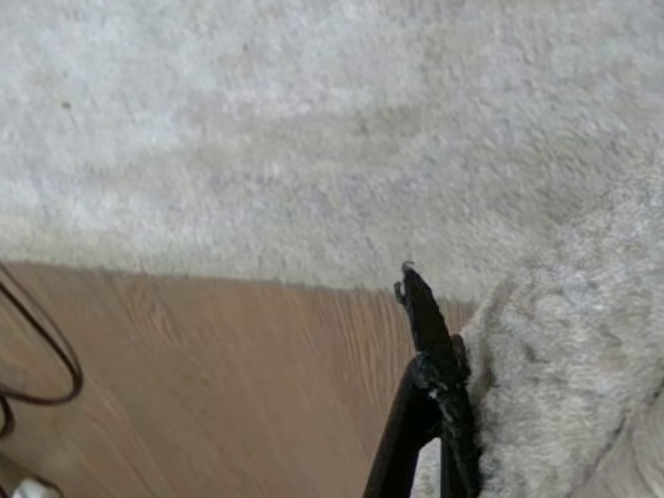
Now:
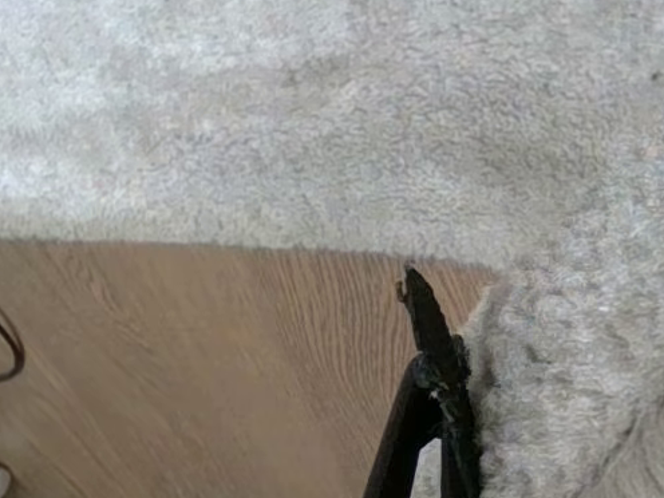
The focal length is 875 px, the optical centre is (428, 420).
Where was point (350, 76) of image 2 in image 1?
[420, 127]
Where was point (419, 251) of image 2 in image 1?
[479, 297]
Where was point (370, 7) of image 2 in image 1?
[444, 62]
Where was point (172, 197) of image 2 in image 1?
[238, 235]
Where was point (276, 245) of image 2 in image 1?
[337, 285]
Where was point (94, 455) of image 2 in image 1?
[144, 480]
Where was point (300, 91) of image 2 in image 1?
[370, 139]
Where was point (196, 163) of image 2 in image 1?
[263, 204]
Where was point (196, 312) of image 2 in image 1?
[253, 347]
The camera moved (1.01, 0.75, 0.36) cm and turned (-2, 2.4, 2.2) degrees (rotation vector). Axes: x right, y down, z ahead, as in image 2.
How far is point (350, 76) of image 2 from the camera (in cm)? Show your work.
Match in image 1: (420, 127)
Lens distortion: small
With the camera's turn undone = (420, 127) rotated by (2, -2.4, -2.2) degrees = (371, 93)
Disparity in x = 371 − 350 = 21 px
Pixels from centre = 371 − 428 = -57 px
Depth = (focal length × move right − pixels from centre × move ahead) / disparity = (875 × 1.01 − (-57) × 0.36) / 21 = (883.75 − (-20.52)) / 21 = 904.27 / 21 = 43.1 cm
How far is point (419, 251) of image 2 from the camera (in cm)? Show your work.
Match in image 1: (479, 297)
Lens distortion: small
With the camera's turn undone = (479, 297) rotated by (2, -2.4, -2.2) degrees = (437, 265)
Disparity in x = 437 − 419 = 18 px
Pixels from centre = 437 − 428 = 9 px
Depth = (focal length × move right − pixels from centre × move ahead) / disparity = (875 × 1.01 − 9 × 0.36) / 18 = (883.75 − 3.24) / 18 = 880.51 / 18 = 48.9 cm
